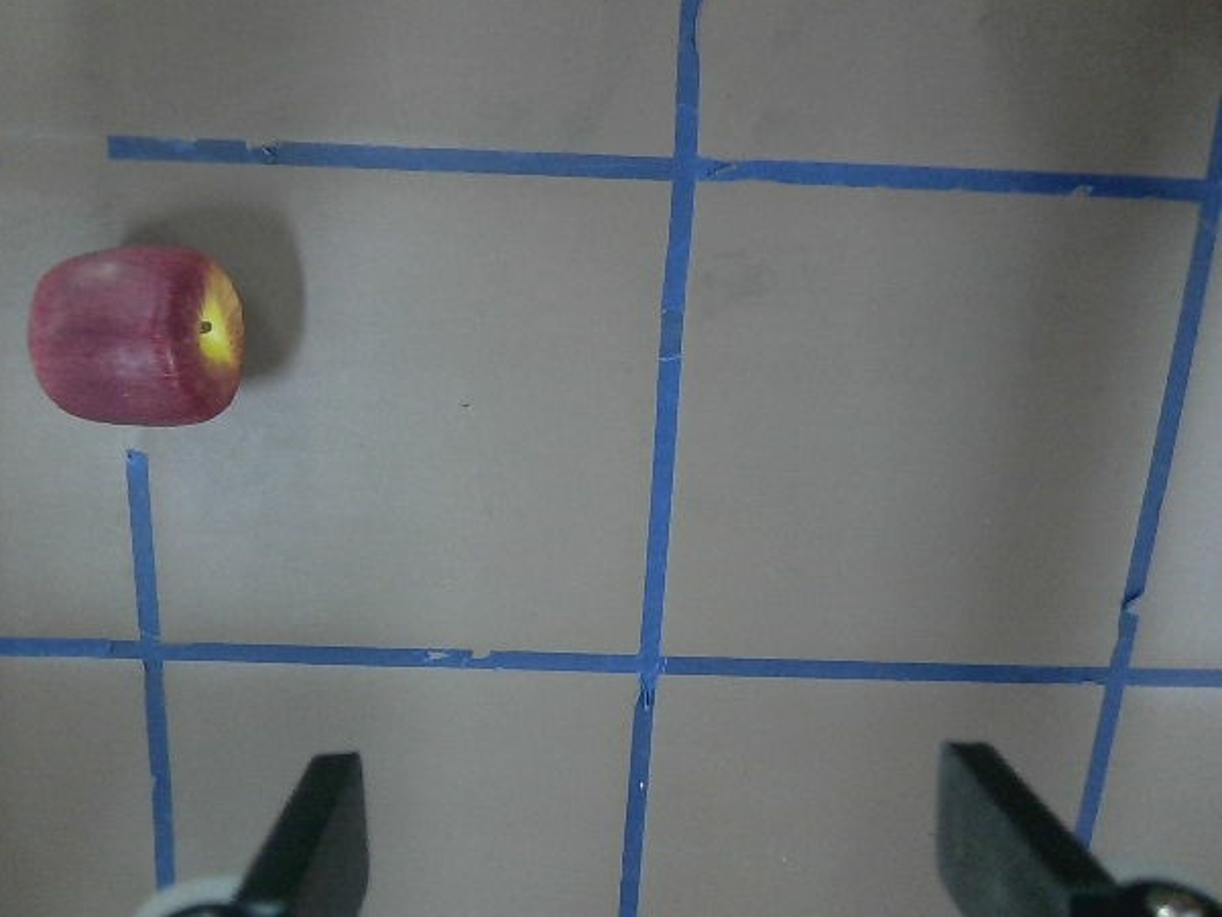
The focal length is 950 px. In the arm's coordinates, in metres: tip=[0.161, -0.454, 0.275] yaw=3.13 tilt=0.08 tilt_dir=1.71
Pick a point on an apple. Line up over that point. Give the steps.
Apple: pixel (135, 326)
Where the gripper would land: (594, 436)
Offset right in the image ≈ -0.175 m
Offset up in the image ≈ 0.062 m
Image right, in the arm's axes = (cos(yaw), sin(yaw)) = (cos(3.13), sin(3.13)) = (-1.000, 0.012)
Image up, in the arm's axes = (-sin(yaw), cos(yaw)) = (-0.012, -1.000)
Move = offset right × image right + offset up × image up = -0.175 × (-1.000, 0.012) + 0.062 × (-0.012, -1.000) = (0.174, -0.064) m
New position = tip + move = (0.161, -0.454) + (0.174, -0.064) = (0.335, -0.518) m
Distance to move = √(0.174² + (-0.064)²) = 0.185 m
Lined up before the move (within 0.02 m)? 0.185 ≥ 0.02, so no
